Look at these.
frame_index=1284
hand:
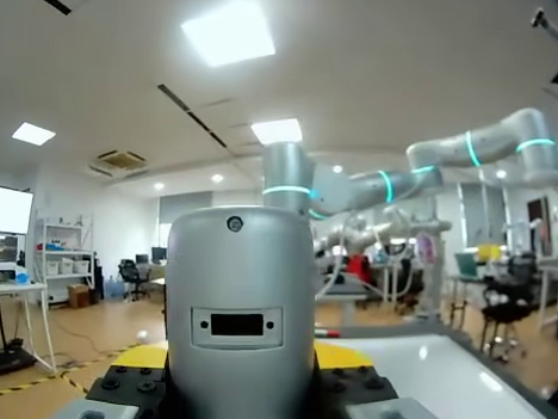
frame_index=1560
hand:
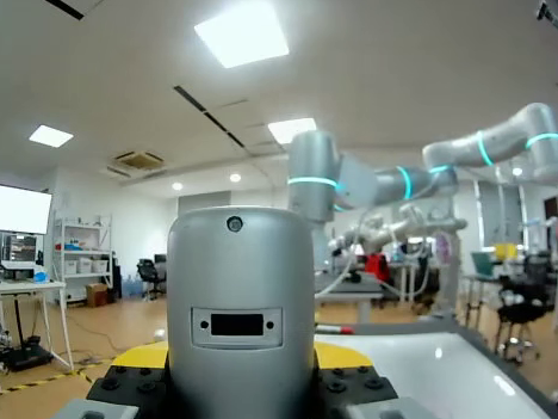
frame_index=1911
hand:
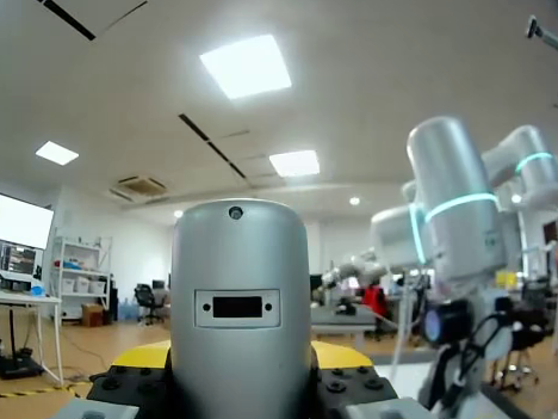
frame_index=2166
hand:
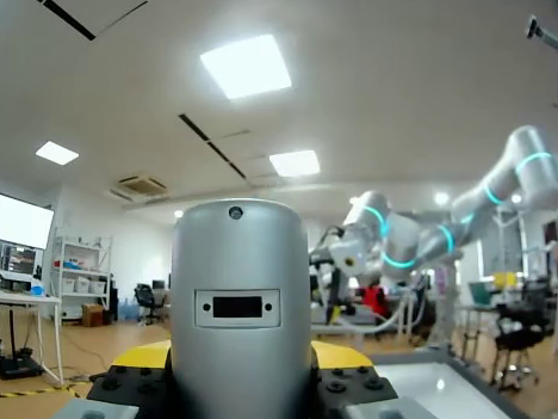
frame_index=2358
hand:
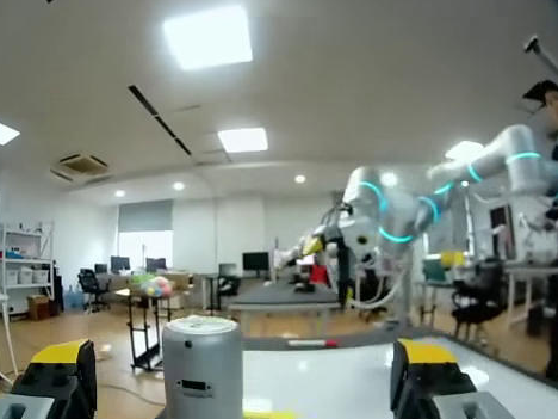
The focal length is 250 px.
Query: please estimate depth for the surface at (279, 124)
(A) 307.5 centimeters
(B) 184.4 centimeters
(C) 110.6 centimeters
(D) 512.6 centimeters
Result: (A)
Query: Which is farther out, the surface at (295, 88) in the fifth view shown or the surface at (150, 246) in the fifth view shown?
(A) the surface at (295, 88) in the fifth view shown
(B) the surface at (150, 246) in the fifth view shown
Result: (B)
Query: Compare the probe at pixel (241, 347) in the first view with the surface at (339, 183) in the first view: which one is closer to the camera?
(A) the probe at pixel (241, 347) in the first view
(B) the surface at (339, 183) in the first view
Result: (A)
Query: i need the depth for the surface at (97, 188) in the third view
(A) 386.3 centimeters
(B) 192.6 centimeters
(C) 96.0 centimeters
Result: (A)
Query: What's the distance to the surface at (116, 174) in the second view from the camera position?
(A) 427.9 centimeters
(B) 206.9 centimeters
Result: (A)
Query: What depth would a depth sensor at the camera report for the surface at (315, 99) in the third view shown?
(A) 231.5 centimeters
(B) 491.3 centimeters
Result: (A)
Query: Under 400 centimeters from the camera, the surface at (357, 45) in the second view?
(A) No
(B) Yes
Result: (B)
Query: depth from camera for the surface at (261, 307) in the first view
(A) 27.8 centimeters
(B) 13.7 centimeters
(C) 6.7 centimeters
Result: (C)
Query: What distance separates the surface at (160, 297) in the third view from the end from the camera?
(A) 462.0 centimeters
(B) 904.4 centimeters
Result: (A)
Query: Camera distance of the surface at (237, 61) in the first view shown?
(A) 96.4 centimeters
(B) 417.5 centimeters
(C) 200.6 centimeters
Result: (C)
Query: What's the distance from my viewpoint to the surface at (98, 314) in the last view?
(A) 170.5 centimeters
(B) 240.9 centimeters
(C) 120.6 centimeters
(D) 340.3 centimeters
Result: (D)
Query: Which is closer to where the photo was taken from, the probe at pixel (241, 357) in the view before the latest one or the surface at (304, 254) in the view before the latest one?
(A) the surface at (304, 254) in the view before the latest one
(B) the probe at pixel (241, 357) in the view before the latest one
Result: (B)
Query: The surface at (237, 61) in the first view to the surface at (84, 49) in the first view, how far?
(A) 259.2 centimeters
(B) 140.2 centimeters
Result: (B)
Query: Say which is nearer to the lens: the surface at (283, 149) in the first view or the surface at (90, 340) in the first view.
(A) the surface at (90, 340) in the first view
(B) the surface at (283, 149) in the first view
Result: (B)
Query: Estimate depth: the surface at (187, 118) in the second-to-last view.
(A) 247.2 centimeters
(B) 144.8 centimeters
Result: (A)
